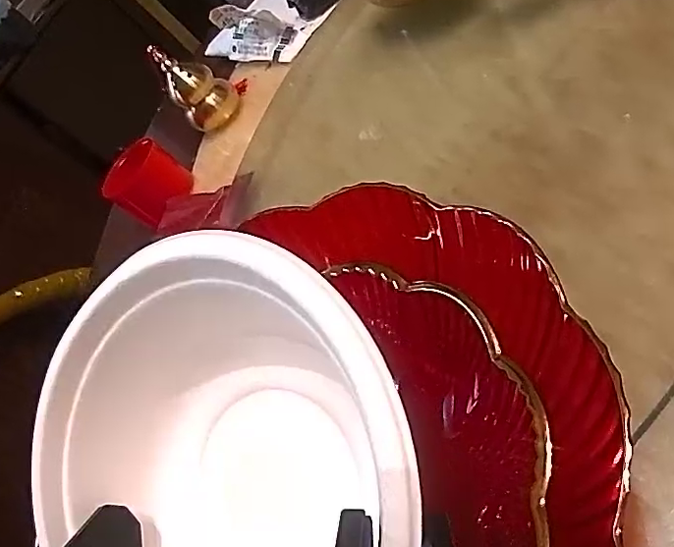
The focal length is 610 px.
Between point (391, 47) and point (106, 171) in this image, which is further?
point (106, 171)

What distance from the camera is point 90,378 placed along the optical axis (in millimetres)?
173

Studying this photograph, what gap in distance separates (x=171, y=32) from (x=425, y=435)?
154.0 centimetres

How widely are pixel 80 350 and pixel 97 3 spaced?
135.6cm

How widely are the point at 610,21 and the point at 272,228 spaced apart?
0.219 metres

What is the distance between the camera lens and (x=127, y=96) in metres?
1.289

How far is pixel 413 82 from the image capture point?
0.335 m

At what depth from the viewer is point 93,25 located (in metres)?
1.232

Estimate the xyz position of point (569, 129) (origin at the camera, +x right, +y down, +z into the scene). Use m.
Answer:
(0.101, -0.068, 0.253)

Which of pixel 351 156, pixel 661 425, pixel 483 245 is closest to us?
pixel 483 245

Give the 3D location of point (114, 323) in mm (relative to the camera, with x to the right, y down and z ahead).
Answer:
(-65, 13, 170)

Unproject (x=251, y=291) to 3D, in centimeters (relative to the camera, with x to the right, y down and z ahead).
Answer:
(-2.1, 0.4, 15.0)

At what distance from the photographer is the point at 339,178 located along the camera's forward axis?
322mm

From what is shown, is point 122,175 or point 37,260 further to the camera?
point 37,260

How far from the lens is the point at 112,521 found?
161mm

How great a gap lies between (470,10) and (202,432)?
296 mm

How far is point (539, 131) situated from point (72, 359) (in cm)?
21.5

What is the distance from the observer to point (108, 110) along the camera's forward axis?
1.238 m

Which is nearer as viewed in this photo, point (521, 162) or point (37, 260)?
point (521, 162)

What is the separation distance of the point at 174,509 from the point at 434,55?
28.1cm

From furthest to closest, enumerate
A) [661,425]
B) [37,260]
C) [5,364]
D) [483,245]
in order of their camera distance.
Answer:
[37,260], [5,364], [661,425], [483,245]

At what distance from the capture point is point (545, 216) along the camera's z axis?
23.6cm

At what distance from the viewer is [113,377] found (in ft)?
0.574
